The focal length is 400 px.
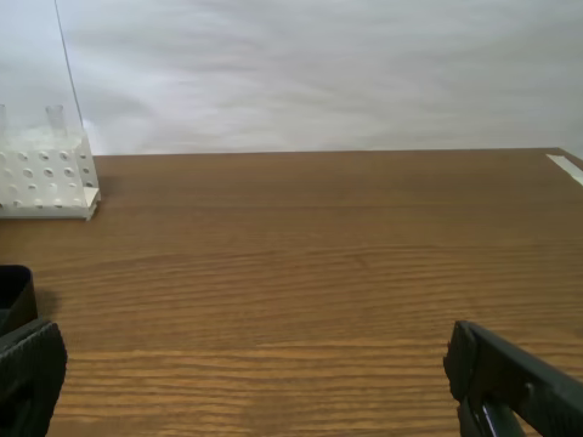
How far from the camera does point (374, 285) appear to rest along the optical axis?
38.0cm

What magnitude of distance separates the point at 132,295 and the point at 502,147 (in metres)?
0.63

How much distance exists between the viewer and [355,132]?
2.119 ft

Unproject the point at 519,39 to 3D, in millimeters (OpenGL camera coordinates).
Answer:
(325, 258, -604)

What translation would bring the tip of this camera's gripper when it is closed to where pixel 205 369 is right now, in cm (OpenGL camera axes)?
(-5.4, -8.0, -18.7)

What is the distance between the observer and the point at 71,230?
1.389 feet

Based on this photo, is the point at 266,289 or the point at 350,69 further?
the point at 350,69

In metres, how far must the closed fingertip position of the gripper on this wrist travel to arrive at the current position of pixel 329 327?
0.24

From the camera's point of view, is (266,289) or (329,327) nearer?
(329,327)

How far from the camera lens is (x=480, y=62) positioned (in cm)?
61.2

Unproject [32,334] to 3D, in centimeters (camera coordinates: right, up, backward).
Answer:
(-5.8, -2.6, -8.4)

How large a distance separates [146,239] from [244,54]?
0.993 feet

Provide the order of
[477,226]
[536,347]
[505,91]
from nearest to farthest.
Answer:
1. [536,347]
2. [477,226]
3. [505,91]

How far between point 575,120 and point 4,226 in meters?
0.85

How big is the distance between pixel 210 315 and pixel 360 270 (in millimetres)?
154

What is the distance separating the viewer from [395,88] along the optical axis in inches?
24.17

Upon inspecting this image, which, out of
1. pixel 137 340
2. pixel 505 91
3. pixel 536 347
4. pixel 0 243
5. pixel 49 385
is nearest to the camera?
pixel 49 385

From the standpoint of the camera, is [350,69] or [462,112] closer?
[350,69]

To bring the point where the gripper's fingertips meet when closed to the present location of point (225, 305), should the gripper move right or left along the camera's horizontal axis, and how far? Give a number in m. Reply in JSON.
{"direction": "left", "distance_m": 0.049}

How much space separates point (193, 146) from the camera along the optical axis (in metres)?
0.61

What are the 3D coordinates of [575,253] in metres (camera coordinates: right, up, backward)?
(0.298, -0.037, -0.448)

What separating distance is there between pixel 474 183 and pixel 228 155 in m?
0.36

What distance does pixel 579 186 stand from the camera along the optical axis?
0.59m

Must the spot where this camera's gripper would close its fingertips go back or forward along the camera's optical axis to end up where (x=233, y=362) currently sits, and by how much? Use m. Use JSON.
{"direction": "forward", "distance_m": 0.195}

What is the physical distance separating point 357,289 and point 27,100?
521 mm

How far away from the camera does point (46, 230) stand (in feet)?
1.38

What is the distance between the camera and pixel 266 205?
0.49 m
